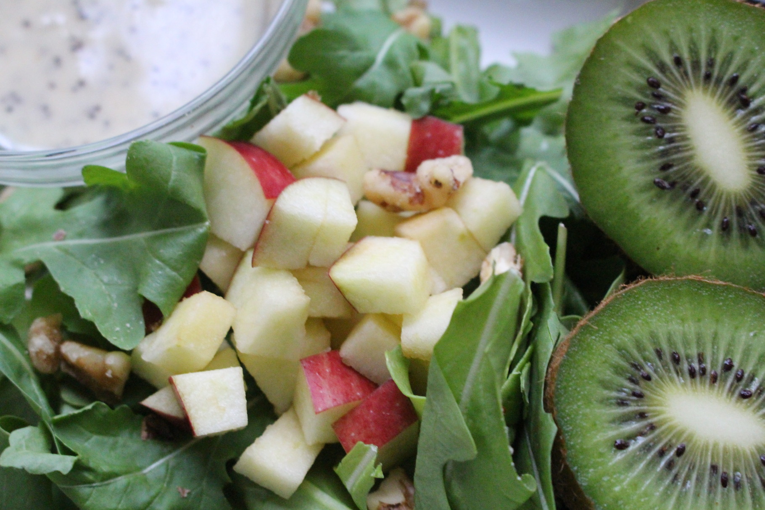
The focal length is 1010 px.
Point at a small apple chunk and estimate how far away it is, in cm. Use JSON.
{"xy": [240, 188], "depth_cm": 16.9}
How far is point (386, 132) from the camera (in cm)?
18.5
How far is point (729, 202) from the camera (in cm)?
16.5
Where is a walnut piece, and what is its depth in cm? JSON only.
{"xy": [96, 369], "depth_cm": 16.9}
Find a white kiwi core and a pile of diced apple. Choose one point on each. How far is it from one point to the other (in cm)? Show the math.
White kiwi core: at (716, 141), depth ≈ 16.4 cm
Pile of diced apple: at (325, 281), depth ≈ 16.8 cm
Gap in the image plane ≈ 6.8 cm
Depth gap = 16.8 - 16.4 = 0.4 cm
Straight-line distance = sqrt(gap in the image plane^2 + depth gap^2) = sqrt(6.8^2 + 0.4^2) = 6.8 cm
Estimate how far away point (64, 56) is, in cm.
19.3
